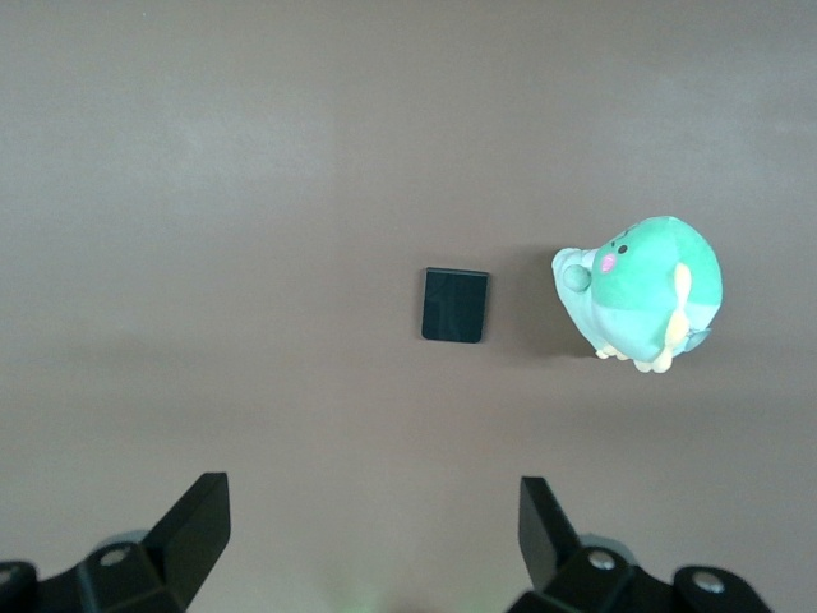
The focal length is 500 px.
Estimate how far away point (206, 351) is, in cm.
61.8
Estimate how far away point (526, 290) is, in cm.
58.3
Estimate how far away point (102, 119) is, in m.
0.577
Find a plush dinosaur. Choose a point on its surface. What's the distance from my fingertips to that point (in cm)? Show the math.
Where the fingertips would meet: at (379, 488), depth ≈ 16.4 cm
Plush dinosaur: at (642, 294), depth ≈ 40.2 cm
Forward = object depth − fingertip depth = 40.2 − 16.4 = 23.8 cm
Right of the fingertips ≈ 20.0 cm
Down from the fingertips ≈ -7.1 cm
Total distance = √(forward² + right² + down²) = √(23.8² + 20.0² + (-7.1)²) = 31.9 cm
